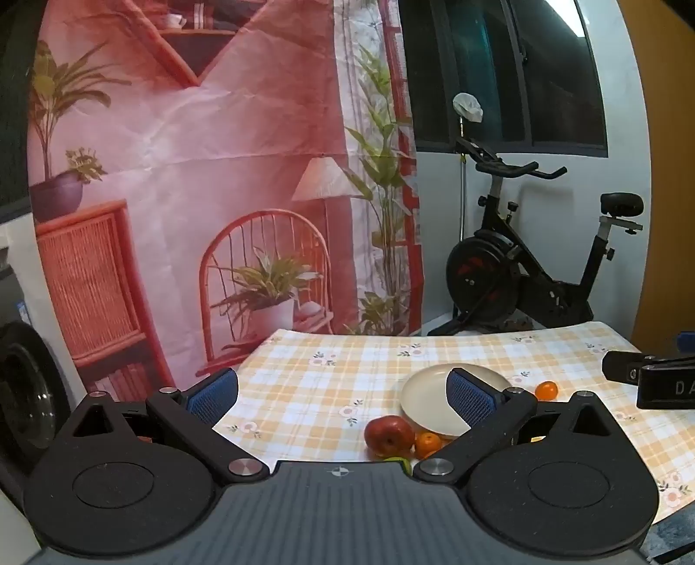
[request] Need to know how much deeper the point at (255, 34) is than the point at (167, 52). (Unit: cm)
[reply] 12.2 cm
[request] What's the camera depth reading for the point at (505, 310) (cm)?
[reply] 149.3 cm
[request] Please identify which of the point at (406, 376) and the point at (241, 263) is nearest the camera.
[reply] the point at (406, 376)
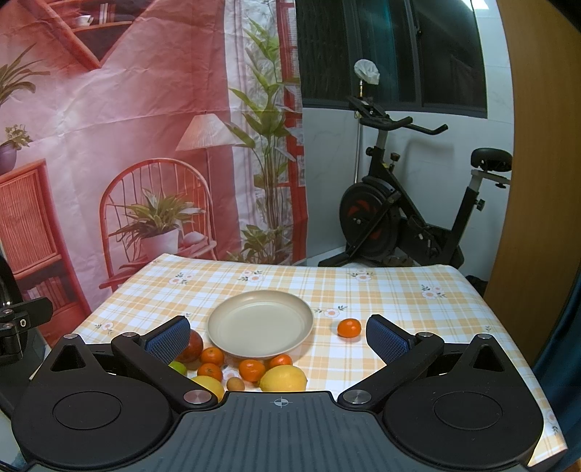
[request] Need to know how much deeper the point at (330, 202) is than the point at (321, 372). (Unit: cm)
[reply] 138.7 cm
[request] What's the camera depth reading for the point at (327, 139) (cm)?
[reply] 161.9 cm
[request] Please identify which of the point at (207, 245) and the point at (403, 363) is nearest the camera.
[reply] the point at (403, 363)
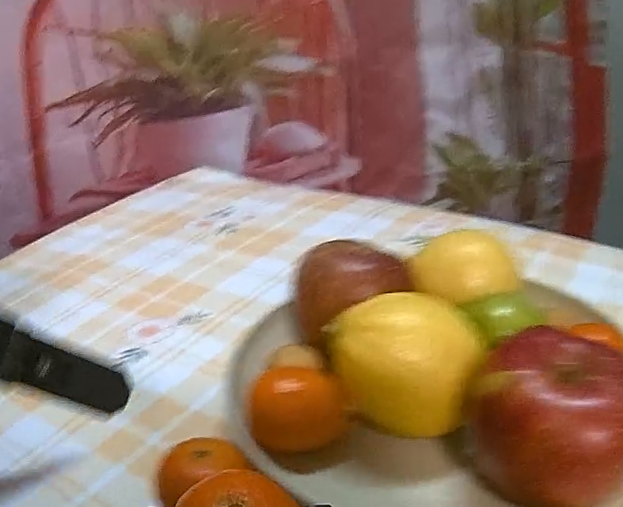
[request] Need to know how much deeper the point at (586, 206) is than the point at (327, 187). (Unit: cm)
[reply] 18.3 cm
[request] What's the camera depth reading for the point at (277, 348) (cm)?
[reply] 28.8 cm
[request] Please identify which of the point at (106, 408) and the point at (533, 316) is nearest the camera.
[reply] the point at (106, 408)
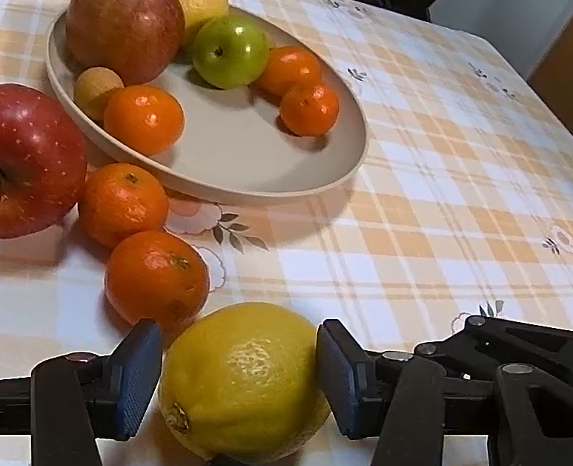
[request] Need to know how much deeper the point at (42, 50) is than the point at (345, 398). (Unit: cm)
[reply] 18.3 cm
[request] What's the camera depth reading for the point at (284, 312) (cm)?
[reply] 16.7 cm
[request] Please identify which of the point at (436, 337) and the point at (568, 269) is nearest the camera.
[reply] the point at (436, 337)
